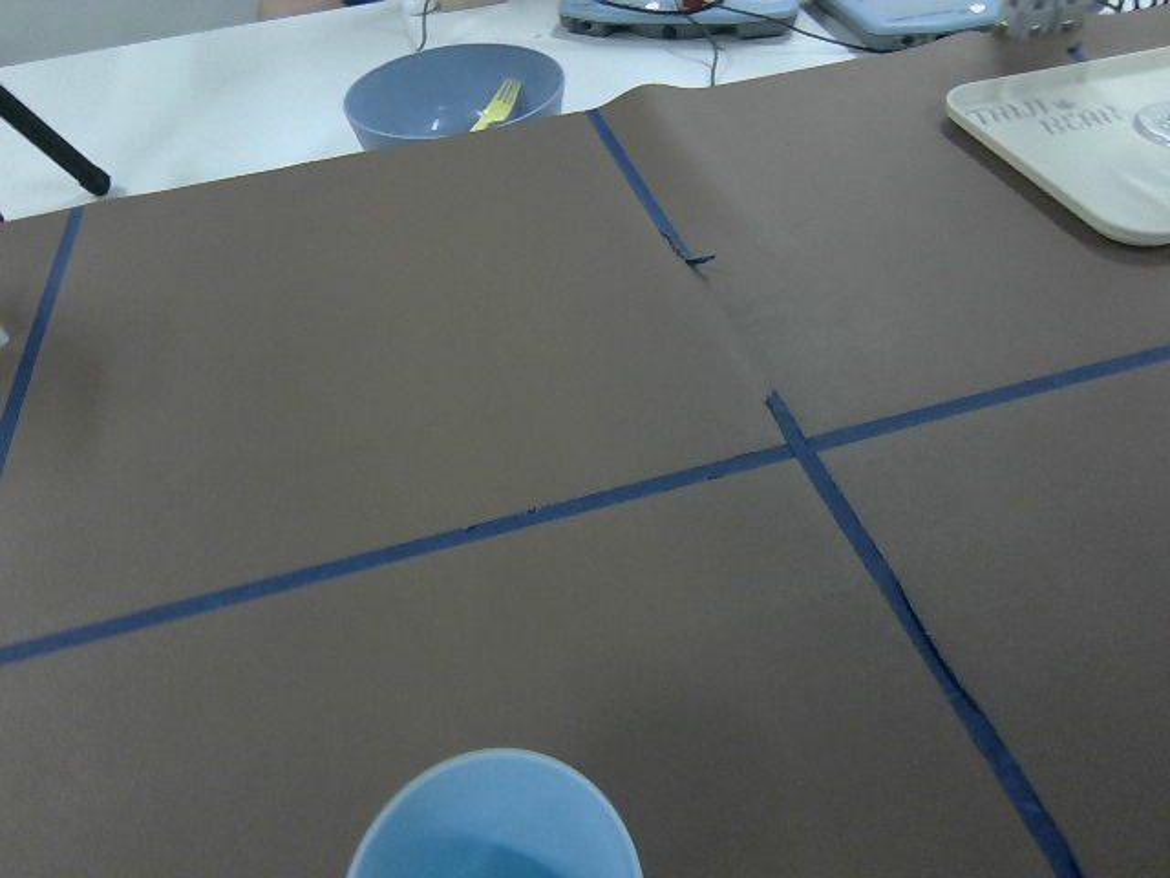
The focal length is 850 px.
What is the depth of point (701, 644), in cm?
34.6
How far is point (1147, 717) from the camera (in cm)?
31.1
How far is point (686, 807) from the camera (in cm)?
30.2
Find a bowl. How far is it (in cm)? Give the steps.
Location: (428, 96)
Opposite edges: (346, 110), (562, 69)
Apparent size = sqrt((562 - 346)**2 + (110 - 69)**2) = 220 px
Actual size ~ 19.5 cm
Distance = focal length * actual size / apparent size = 850 * 19.5 / 220 = 75.3 cm
